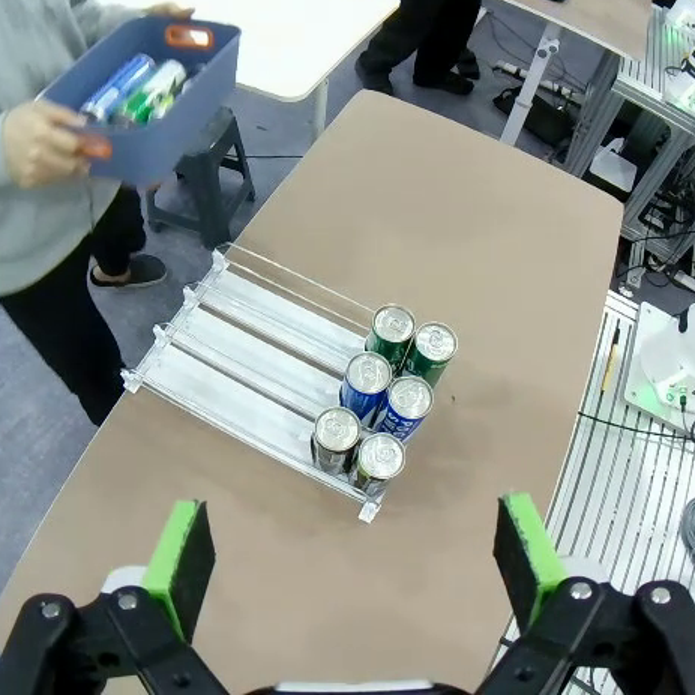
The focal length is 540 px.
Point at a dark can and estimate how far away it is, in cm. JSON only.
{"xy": [338, 424], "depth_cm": 58.9}
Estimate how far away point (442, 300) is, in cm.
82.8
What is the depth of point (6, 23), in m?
0.48
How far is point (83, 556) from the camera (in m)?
0.59
